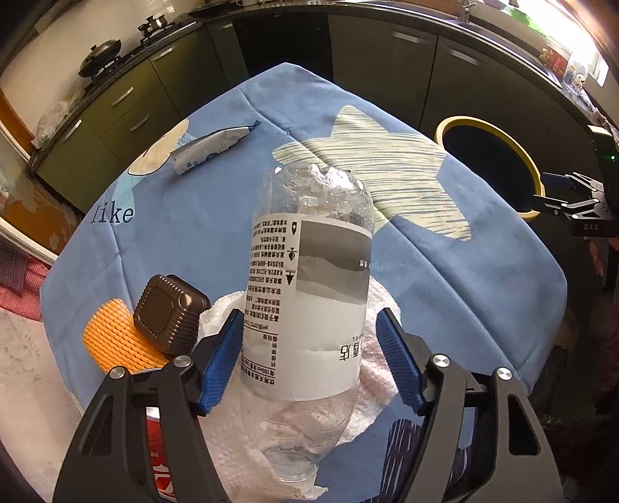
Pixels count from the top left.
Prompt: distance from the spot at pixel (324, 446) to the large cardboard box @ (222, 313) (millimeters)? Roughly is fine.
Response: I'd need a view that shows the large cardboard box, and this one doesn't.

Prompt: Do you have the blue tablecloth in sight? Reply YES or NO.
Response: YES

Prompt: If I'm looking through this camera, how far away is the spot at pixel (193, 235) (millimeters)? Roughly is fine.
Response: 229 millimetres.

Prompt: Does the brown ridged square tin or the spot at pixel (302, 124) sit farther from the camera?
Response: I'd go with the spot at pixel (302, 124).

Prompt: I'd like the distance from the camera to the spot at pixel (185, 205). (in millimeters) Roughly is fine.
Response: Roughly 246 millimetres from the viewpoint.

